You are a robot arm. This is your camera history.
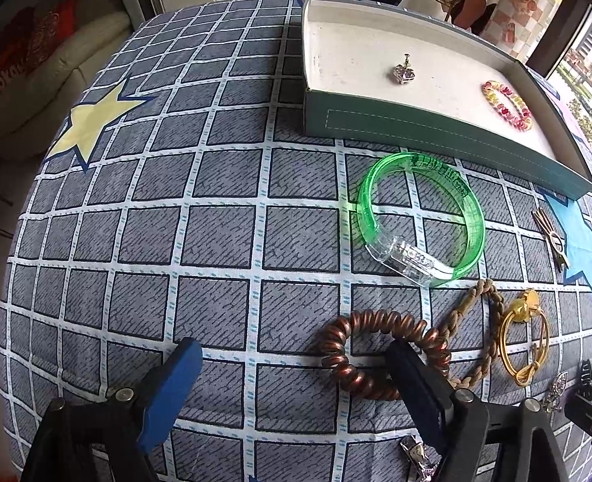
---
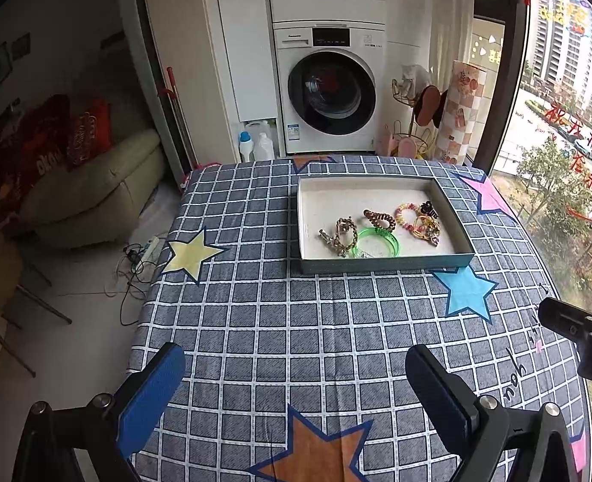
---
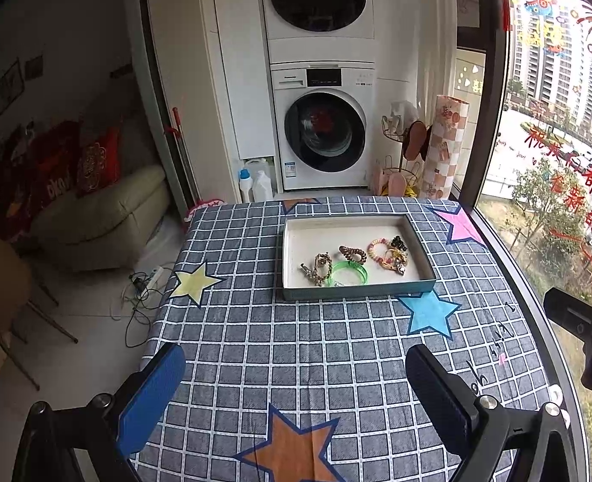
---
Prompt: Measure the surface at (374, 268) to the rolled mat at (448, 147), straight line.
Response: roughly 37.5 inches

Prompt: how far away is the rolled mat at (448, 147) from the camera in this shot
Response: roughly 42.3 inches

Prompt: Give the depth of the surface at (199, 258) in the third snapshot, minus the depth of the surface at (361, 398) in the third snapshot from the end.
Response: 18.9 inches

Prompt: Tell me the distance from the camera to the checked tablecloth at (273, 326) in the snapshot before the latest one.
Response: roughly 13.7 inches

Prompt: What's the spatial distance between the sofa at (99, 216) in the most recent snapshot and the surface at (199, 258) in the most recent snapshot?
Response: roughly 33.9 inches

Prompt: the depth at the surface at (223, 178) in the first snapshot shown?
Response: roughly 5.7 inches

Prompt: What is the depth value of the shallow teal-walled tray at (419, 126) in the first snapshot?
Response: roughly 5.3 inches

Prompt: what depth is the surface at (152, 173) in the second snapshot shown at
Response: roughly 48.1 inches

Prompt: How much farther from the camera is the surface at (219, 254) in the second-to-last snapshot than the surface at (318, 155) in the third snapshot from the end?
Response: 11.4 inches

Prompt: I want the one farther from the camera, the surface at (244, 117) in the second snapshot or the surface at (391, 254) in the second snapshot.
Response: the surface at (244, 117) in the second snapshot

